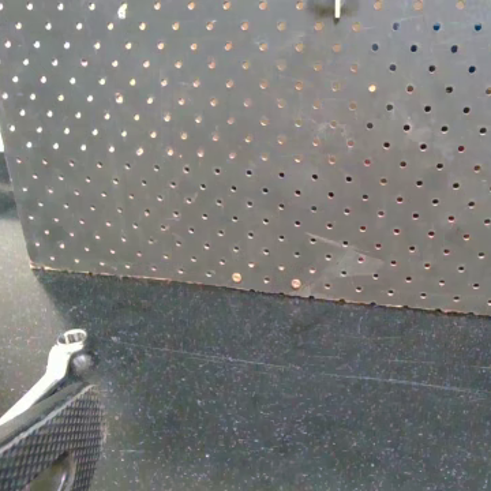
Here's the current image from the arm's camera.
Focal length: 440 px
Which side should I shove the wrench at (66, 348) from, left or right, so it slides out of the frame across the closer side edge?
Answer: Right.
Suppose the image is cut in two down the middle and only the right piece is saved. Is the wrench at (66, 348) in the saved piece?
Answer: No.
